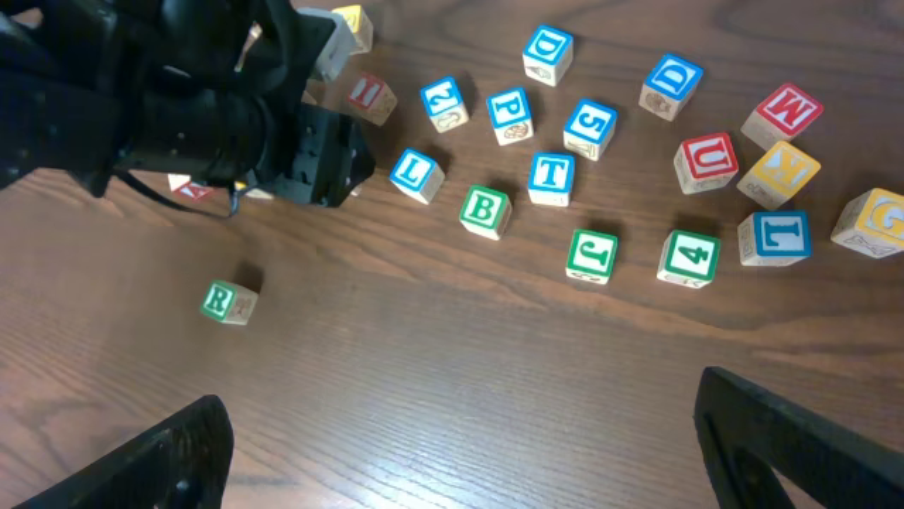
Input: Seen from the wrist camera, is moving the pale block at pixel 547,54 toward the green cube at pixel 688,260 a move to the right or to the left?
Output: right
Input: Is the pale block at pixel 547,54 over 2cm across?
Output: yes
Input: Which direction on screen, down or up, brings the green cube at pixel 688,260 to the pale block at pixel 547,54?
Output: up
